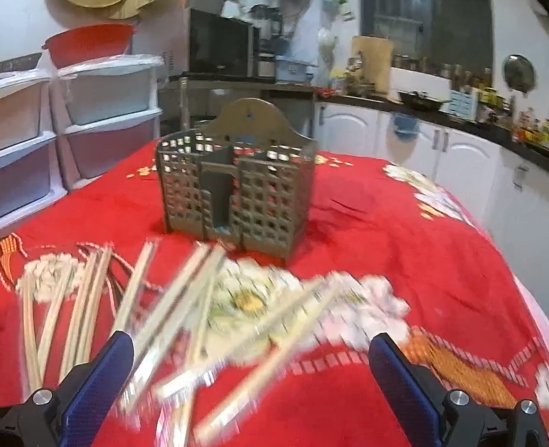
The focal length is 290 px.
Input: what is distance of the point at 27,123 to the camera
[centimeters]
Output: 49.1 centimeters
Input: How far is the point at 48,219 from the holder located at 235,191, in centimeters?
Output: 33.0 centimeters
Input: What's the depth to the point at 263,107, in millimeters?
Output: 320 millimeters
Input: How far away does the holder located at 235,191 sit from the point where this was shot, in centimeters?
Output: 31.7 centimeters
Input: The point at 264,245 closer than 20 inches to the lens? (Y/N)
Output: Y
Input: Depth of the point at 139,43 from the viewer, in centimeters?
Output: 89.5 centimeters
